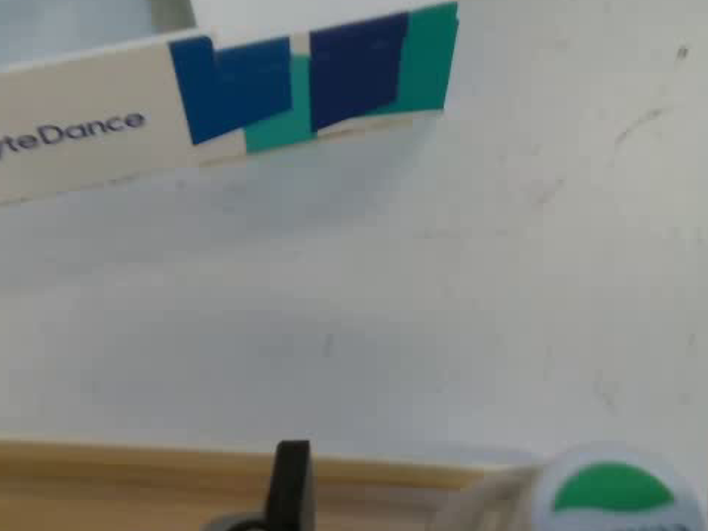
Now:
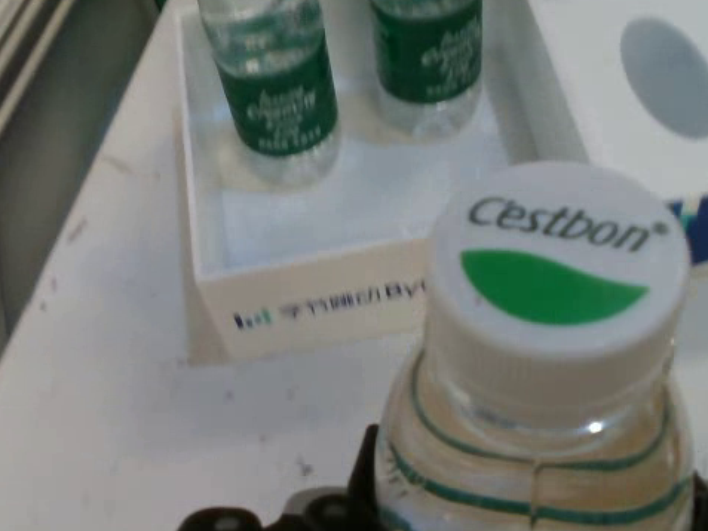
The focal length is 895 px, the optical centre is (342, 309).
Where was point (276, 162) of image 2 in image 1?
out of view
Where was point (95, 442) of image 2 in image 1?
out of view
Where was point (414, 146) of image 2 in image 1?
out of view
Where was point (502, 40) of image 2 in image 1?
out of view
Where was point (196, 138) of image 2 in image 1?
out of view
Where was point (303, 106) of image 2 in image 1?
out of view
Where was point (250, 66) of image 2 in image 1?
out of view
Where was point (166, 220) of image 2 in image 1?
out of view
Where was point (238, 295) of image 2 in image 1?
out of view
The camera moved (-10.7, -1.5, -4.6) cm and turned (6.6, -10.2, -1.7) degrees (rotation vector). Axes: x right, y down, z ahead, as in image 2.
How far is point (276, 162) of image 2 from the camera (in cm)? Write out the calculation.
In image 1: out of view, so can't triangulate
Depth: about 51.2 cm
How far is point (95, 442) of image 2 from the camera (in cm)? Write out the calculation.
In image 1: out of view, so can't triangulate
Depth: about 46.9 cm
